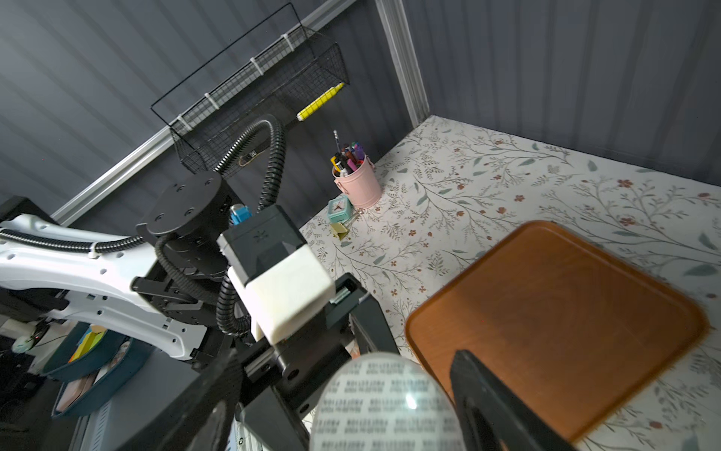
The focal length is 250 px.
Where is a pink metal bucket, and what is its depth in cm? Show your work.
Pixel: (359, 185)
Opposite edges: (343, 192), (375, 177)
Apparent size = sqrt((375 - 343)^2 + (192 - 177)^2) = 35 px
Real size: about 8.8 cm
Depth = focal length * real size / apparent size = 250 * 8.8 / 35 = 62.9 cm
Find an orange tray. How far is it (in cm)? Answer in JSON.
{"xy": [576, 327], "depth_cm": 33.1}
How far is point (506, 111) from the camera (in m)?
0.58
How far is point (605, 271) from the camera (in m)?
0.35
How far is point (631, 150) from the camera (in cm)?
42.4
